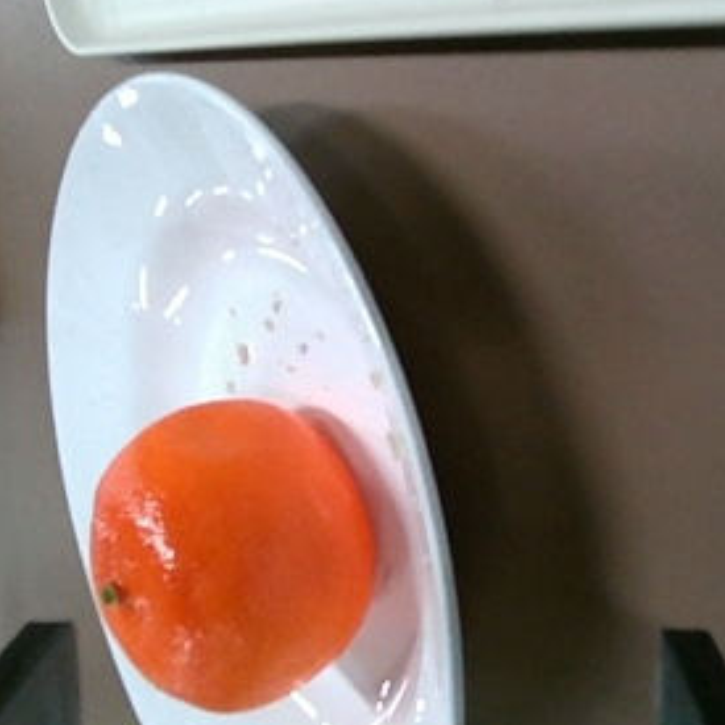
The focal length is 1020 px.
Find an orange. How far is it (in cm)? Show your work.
Location: (230, 515)
Edges: (163, 418), (296, 684)
Size in the image = √((296 - 163)² + (684 - 418)²) = 297 px
True size ≈ 7.0 cm
Distance = focal length · true size / size in the image = 1020 · 7.0 / 297 = 24.0 cm
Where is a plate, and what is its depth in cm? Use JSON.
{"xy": [206, 280], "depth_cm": 30.4}
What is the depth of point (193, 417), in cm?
25.0
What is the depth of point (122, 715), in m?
0.466
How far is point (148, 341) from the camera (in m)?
0.329
